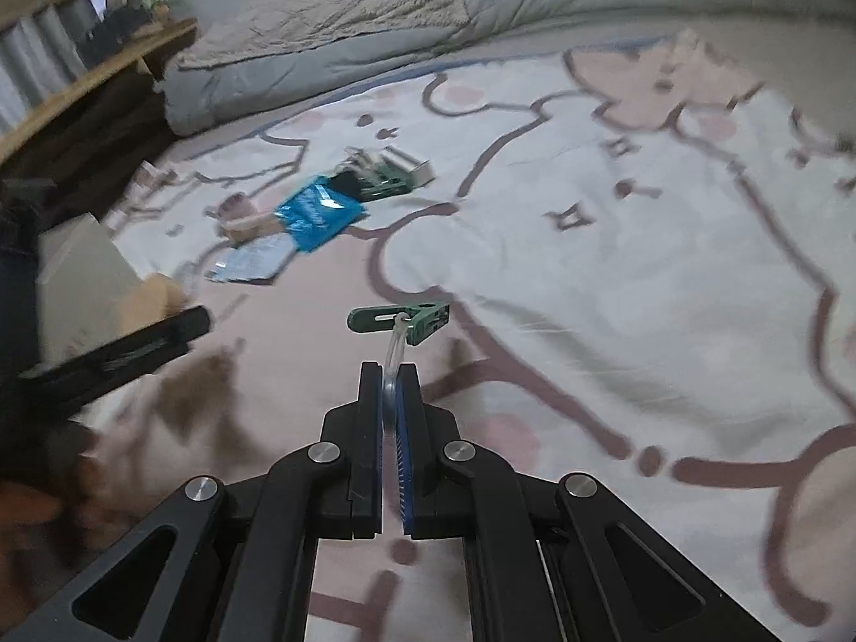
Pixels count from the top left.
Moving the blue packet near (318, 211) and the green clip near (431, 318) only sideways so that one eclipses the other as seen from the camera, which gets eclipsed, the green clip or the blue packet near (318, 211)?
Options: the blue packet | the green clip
the blue packet
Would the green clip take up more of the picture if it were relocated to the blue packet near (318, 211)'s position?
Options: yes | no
no
